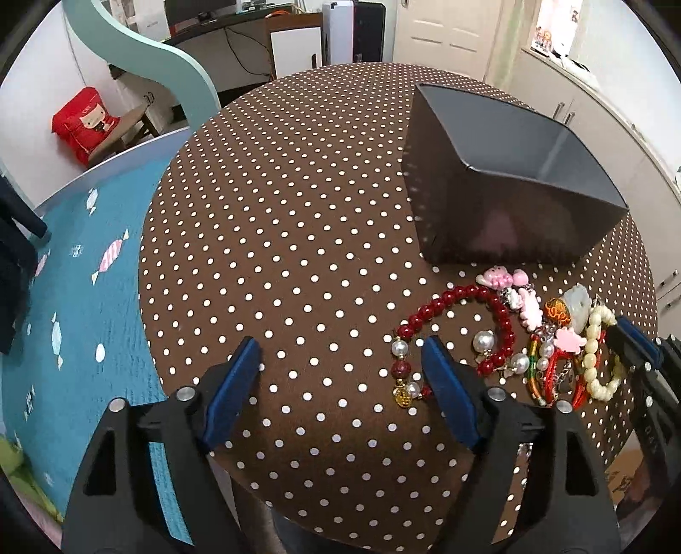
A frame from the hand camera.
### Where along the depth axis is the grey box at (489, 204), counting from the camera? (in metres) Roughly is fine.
0.09 m

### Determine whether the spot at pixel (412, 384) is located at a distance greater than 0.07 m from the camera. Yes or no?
yes

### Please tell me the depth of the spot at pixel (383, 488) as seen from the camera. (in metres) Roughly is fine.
0.09 m

